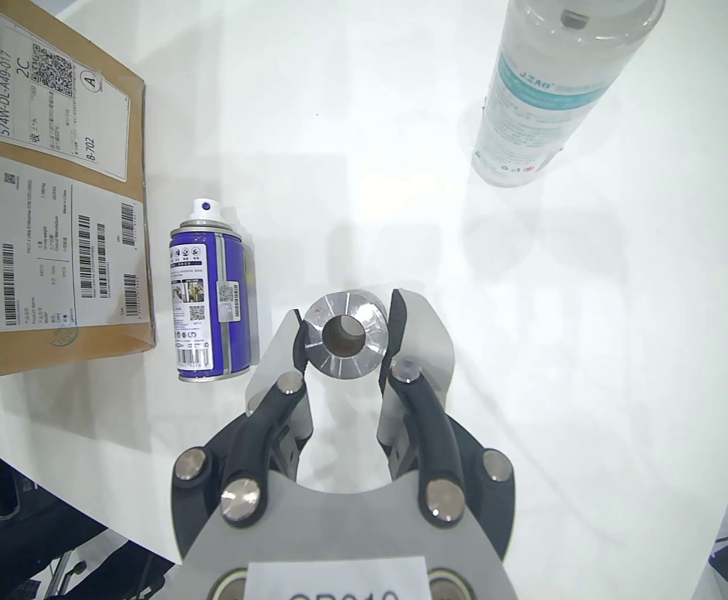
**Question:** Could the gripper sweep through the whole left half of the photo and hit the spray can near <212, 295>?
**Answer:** yes

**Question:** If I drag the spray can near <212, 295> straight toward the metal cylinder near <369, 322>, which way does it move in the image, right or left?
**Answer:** right

